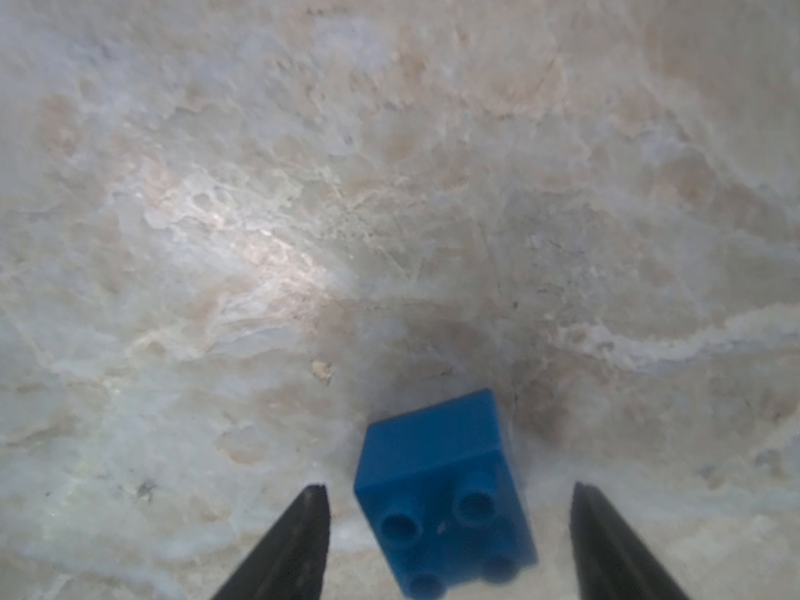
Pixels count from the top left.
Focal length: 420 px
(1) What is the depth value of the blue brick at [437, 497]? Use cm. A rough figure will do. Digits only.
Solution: 9
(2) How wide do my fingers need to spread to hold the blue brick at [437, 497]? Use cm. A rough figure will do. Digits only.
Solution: 3
